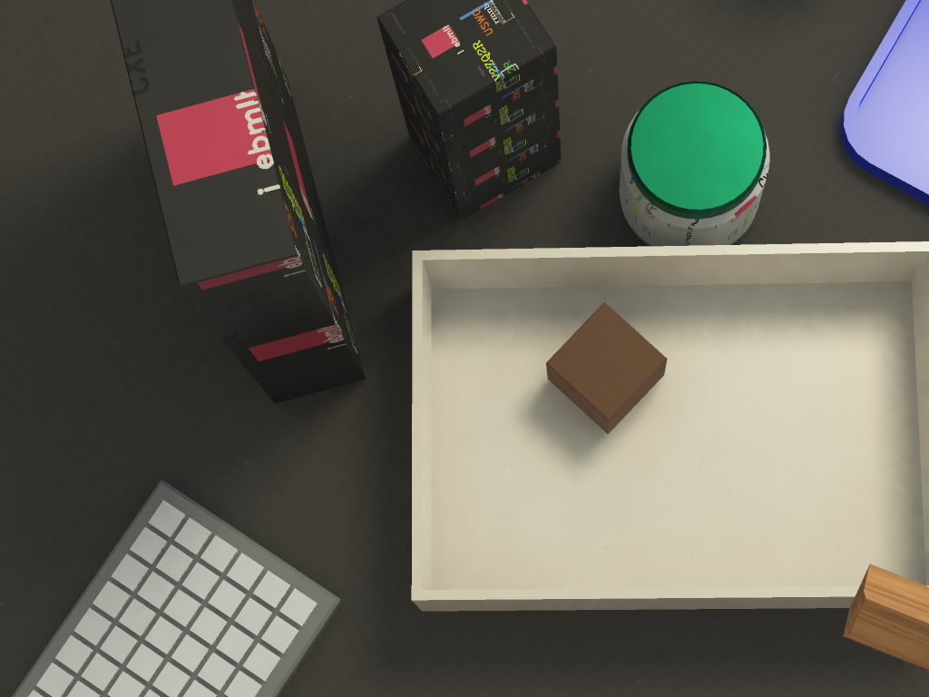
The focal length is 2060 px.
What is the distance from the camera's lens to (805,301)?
123.6 centimetres

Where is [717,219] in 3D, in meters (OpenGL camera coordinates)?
(0.144, 0.074, -1.173)

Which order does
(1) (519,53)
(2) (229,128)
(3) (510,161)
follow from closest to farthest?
(2) (229,128), (1) (519,53), (3) (510,161)

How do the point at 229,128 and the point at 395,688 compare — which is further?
the point at 395,688

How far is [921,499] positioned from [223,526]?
411 millimetres

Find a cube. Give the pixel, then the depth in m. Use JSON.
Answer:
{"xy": [606, 368], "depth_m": 1.185}

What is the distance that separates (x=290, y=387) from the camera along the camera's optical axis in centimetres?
121.2

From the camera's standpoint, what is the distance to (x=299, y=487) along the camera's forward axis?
123.4cm

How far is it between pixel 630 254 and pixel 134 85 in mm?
329

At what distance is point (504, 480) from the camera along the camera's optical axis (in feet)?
4.017

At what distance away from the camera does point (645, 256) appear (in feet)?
3.853

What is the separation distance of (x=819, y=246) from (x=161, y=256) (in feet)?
1.316

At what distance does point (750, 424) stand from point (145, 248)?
0.385m

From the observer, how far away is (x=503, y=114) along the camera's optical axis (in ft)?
3.673

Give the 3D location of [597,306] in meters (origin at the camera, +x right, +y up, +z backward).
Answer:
(0.080, 0.025, -1.243)

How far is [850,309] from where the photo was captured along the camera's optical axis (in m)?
1.233

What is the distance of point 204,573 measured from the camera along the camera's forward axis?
120.9cm

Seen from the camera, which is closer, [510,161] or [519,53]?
[519,53]
